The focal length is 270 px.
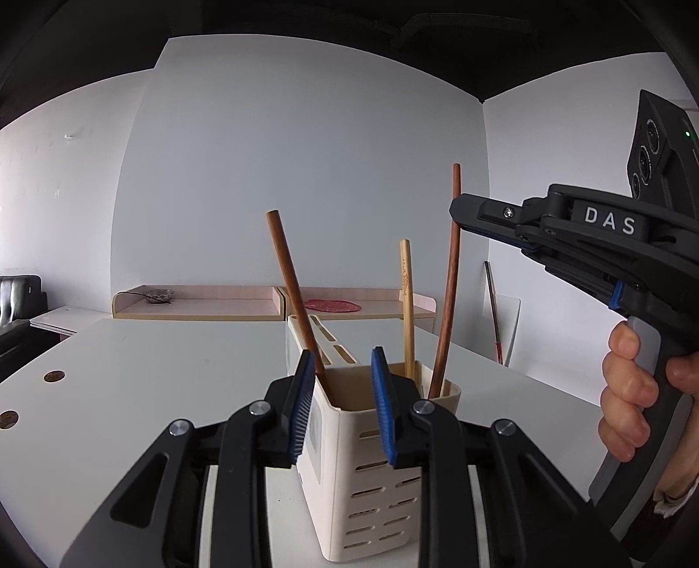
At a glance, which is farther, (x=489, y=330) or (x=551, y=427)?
(x=489, y=330)

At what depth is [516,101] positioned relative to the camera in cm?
142.9

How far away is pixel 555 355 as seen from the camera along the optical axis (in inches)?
53.33

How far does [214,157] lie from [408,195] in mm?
1203

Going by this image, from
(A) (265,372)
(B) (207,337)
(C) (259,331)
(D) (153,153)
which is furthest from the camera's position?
(D) (153,153)

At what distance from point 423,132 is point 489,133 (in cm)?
74.8

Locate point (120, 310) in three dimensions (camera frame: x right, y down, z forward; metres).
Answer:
(-0.957, 0.075, 0.839)

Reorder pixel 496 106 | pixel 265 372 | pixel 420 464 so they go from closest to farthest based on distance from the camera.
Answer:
1. pixel 420 464
2. pixel 265 372
3. pixel 496 106

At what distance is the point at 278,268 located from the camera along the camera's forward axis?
4.661ft

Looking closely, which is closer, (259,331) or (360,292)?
(259,331)

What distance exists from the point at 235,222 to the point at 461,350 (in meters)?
1.216

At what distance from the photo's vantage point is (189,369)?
0.467 m

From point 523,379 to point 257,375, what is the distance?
0.593 meters

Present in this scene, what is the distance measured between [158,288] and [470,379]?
4.712 feet

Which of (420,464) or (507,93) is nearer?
(420,464)

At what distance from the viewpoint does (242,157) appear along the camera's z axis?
125.0 centimetres

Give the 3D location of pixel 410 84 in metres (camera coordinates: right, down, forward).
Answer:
(0.475, -1.533, 1.497)

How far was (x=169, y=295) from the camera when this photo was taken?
3.647 feet

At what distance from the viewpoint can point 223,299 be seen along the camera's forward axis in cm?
128.1

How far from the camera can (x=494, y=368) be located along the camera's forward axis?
1.878ft

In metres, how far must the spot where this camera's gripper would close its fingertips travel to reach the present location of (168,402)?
0.381

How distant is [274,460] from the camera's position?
0.213ft

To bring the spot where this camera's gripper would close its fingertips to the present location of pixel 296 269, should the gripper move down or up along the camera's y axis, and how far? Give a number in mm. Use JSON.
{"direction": "up", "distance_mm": 162}

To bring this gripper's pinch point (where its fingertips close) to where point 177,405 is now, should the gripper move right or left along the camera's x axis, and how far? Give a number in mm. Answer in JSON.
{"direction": "left", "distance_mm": 269}

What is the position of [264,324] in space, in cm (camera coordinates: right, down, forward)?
(-26.5, 10.4, 83.8)

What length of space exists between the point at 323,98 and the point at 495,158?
1.444 m

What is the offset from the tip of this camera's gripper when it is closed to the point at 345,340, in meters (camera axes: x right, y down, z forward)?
(0.000, 0.101, 0.627)
